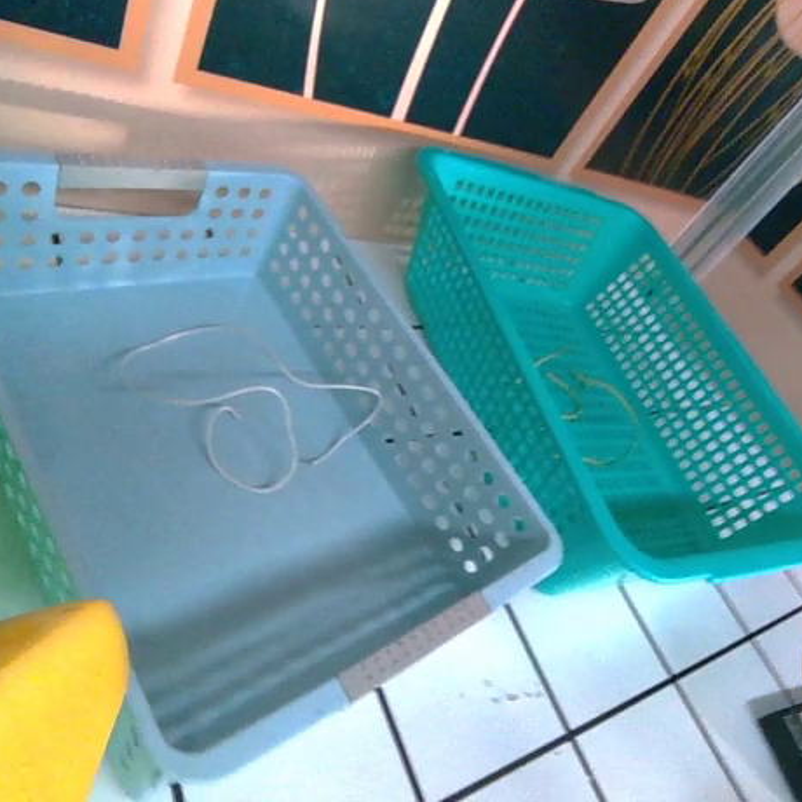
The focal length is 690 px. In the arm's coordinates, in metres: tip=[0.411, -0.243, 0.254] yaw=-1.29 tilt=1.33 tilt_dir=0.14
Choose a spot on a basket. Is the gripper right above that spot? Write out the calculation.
Basket: at (274, 183)
Going straight down, the gripper lands: below the image
Offset right in the image ≈ -0.047 m
Offset up in the image ≈ 0.357 m
Image right, in the arm's axes = (cos(yaw), sin(yaw)) = (cos(-1.29), sin(-1.29)) = (0.277, -0.961)
Image up, in the arm's axes = (-sin(yaw), cos(yaw)) = (0.961, 0.277)
Move = offset right × image right + offset up × image up = -0.047 × (0.277, -0.961) + 0.357 × (0.961, 0.277) = (0.330, 0.144) m
New position = tip + move = (0.411, -0.243) + (0.330, 0.144) = (0.741, -0.099) m
Distance to move = √(0.330² + 0.144²) = 0.360 m
Lined up (within 0.02 m)? 0.360 ≥ 0.02, so no
